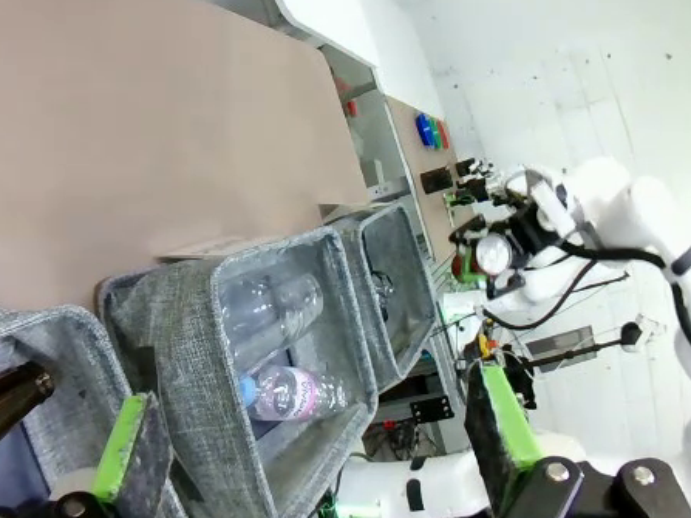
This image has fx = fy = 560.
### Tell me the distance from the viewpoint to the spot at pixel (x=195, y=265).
398 millimeters

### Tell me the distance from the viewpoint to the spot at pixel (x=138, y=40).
525 millimeters

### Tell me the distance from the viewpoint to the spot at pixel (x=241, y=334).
561 millimeters

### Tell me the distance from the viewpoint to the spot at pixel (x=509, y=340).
2630 millimeters

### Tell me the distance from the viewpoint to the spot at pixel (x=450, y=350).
1935 millimeters

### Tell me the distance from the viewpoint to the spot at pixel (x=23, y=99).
372 millimeters

